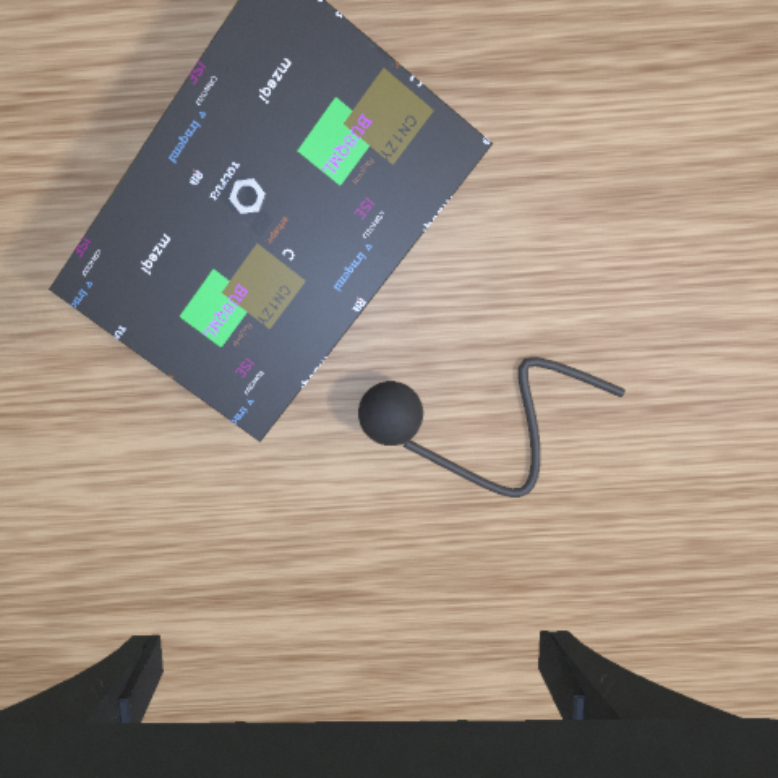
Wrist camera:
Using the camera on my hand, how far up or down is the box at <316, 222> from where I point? Estimate: 11.3cm up.
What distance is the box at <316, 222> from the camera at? Approximately 33.0cm.
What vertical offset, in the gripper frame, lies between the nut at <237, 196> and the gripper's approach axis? A correction of 12.5cm up.
